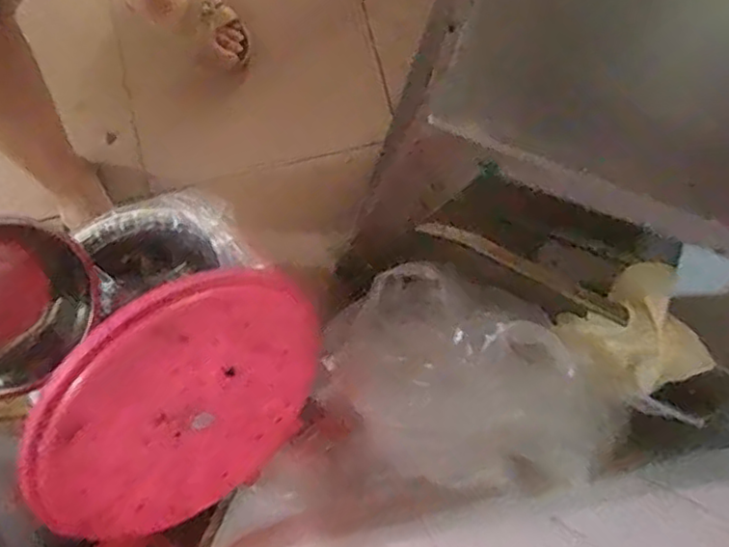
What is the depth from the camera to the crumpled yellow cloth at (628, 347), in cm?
57.3
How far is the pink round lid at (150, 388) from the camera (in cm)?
54.3
